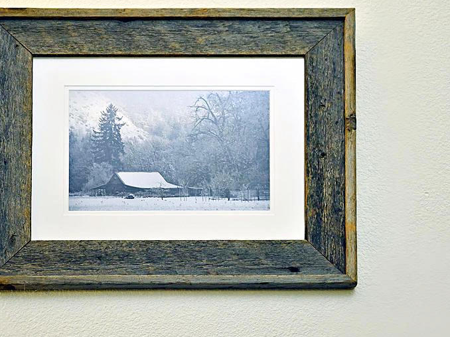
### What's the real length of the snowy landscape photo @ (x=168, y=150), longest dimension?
0.311 m

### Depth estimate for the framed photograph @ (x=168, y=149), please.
1.153 m

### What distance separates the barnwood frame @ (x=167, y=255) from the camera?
1.140 m

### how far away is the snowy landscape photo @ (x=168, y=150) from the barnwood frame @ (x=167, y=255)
0.163 m

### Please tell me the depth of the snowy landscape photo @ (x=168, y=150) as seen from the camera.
1.153 m

